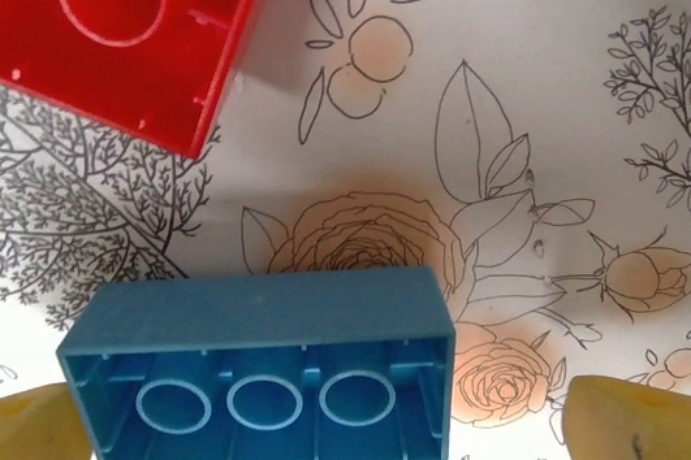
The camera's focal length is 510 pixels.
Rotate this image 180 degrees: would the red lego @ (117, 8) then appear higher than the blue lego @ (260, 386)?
no

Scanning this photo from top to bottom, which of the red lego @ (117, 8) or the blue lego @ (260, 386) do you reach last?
the blue lego

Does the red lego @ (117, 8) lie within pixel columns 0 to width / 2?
yes

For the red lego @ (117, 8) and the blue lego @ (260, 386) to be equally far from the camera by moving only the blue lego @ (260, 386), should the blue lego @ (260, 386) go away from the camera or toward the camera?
toward the camera

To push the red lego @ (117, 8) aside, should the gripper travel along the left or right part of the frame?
left

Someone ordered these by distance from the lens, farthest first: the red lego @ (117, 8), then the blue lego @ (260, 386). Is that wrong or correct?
wrong

